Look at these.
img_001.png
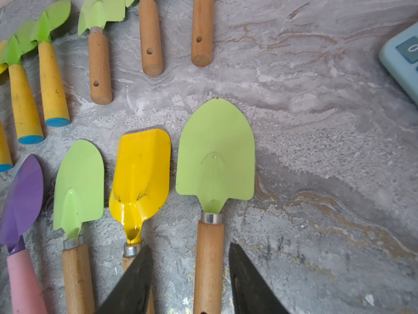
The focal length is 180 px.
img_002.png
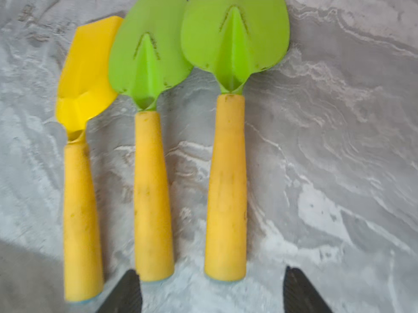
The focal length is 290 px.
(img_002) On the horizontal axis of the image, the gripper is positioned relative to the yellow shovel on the right.
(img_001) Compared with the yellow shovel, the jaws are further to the right in the image.
